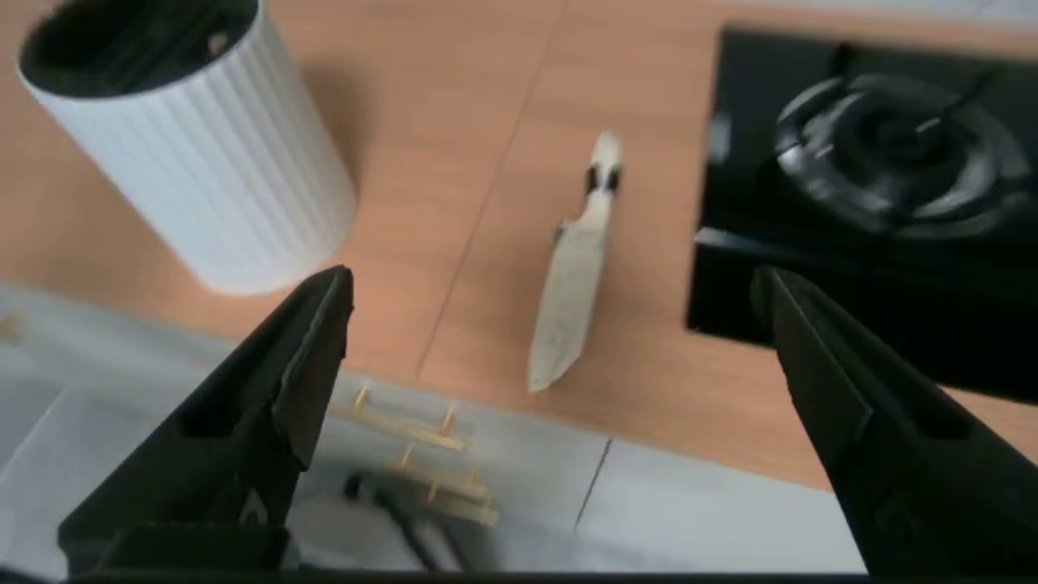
Side to side, the width of the knife located at x=578, y=284 is about 45 millimeters.
From the knife located at x=578, y=284 to the holder located at x=185, y=138 it is 287 millimeters.
From where the picture was taken, the holder located at x=185, y=138 is about 315 millimeters away.
